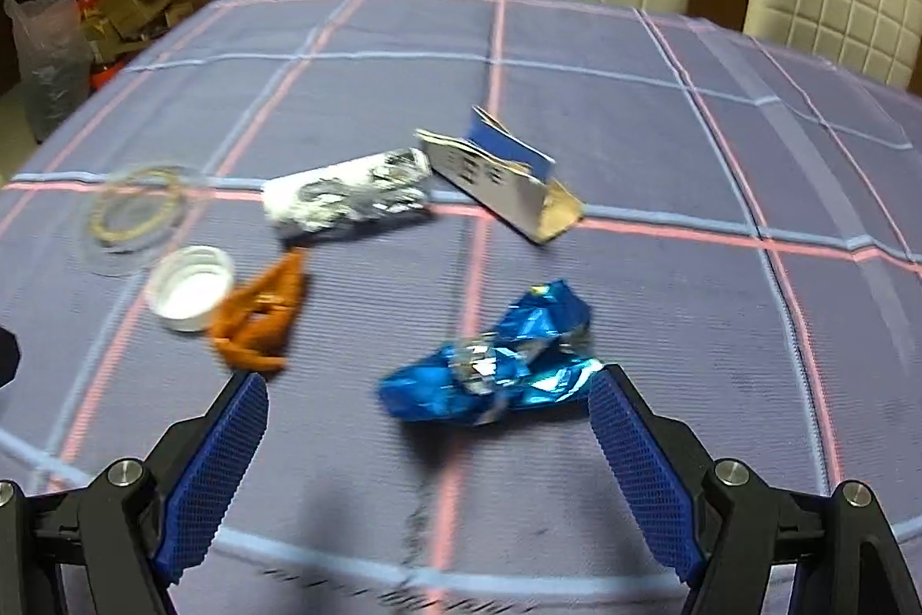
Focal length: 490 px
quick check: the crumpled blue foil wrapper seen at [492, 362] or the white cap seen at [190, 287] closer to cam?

It looks like the crumpled blue foil wrapper is nearer.

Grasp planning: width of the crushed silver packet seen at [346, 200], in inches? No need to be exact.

About 1 inch, judging by the image.

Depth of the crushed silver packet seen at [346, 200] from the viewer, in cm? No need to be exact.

Looks like 21 centimetres.

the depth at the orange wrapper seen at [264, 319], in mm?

The orange wrapper seen at [264, 319] sits about 181 millimetres away.

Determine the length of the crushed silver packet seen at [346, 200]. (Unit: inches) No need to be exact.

It comes to about 3 inches.

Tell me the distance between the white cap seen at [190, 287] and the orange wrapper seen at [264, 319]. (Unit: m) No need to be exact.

Estimated: 0.04 metres.

